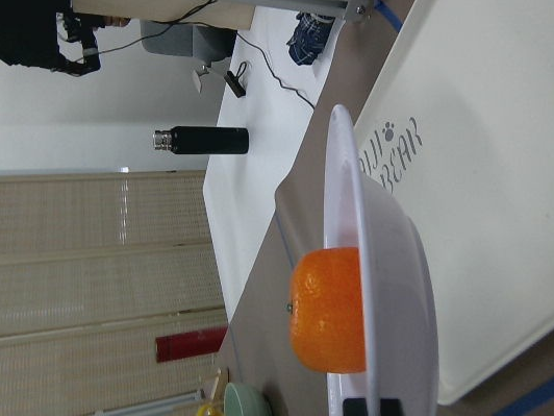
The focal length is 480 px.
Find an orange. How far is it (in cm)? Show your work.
Pixel: (325, 309)
Edges: (321, 249), (328, 371)
Size in the image = sqrt((328 - 321)^2 + (371 - 249)^2) = 122 px
Real size ≈ 5.1 cm
Depth = focal length * real size / size in the image = 480 * 5.1 / 122 = 20.1 cm
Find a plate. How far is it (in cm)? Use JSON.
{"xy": [364, 218], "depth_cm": 16.5}
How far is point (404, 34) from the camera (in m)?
0.43
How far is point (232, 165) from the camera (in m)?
1.37
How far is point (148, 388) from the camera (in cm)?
164.5
